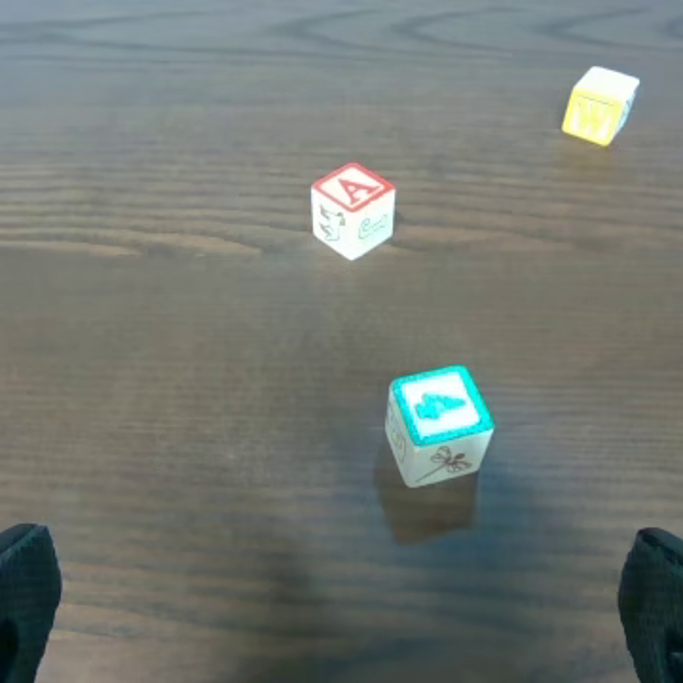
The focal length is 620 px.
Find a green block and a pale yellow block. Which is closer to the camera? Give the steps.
Green block: at (439, 425), depth ~ 21.1 cm
Pale yellow block: at (600, 105), depth ~ 35.3 cm
Compare the depths: 21.1 < 35.3
Closer: green block
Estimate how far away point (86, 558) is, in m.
0.21
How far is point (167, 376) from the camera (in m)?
0.26
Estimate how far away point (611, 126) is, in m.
0.36
